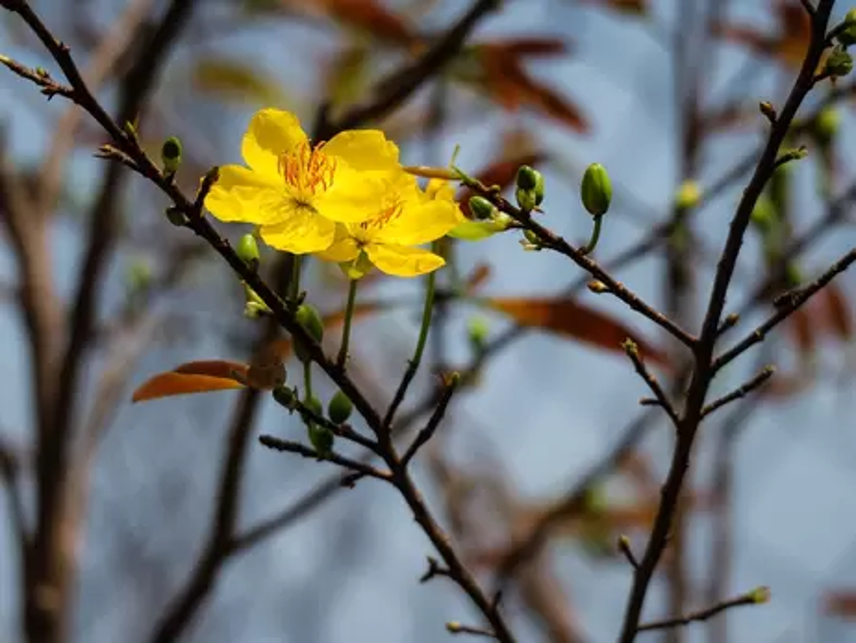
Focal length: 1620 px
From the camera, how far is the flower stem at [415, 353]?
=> The flower stem at [415, 353] sits about 379 millimetres away.
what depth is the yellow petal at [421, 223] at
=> It's roughly 378 millimetres from the lens.
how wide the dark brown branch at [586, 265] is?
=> Approximately 3 millimetres.
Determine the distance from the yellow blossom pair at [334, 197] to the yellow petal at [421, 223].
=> About 21 millimetres, straight-line.
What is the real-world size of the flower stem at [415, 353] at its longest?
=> Probably 39 millimetres.
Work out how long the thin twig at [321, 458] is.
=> Roughly 31 millimetres.
